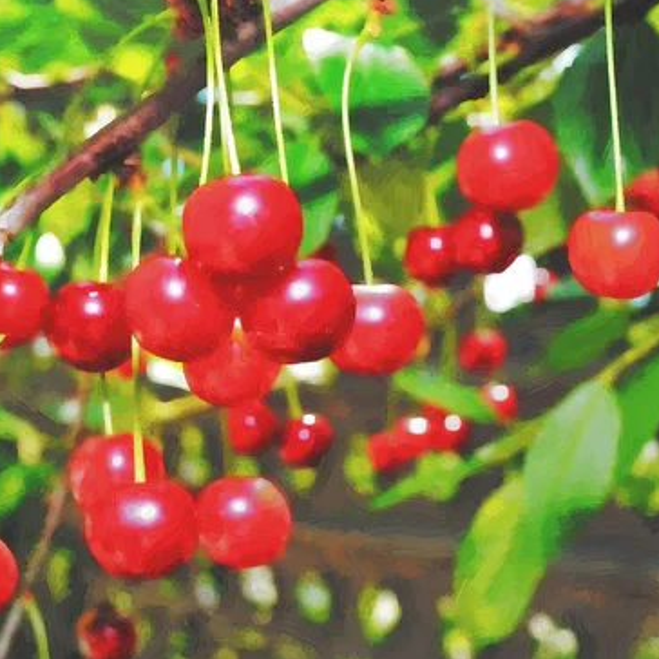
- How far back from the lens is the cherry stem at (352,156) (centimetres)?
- 33 cm
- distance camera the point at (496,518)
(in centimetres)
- 35 cm
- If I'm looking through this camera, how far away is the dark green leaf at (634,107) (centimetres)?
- 33 cm
